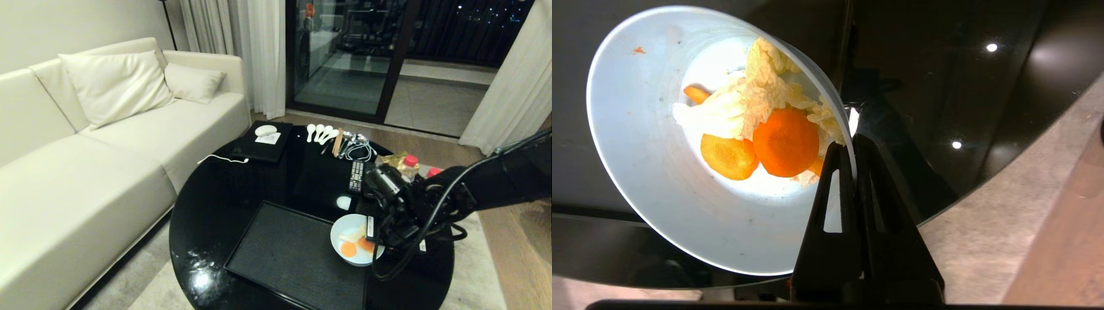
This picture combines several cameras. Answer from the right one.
closer: the point at (835, 20) or the point at (661, 281)	the point at (835, 20)
the point at (577, 64) observed depth	231 mm
true distance the point at (835, 20) to the point at (577, 64)	220 mm
the point at (600, 200) camera range	280 mm
range to the point at (936, 62)	227 mm
the point at (907, 69) depth value	229 mm
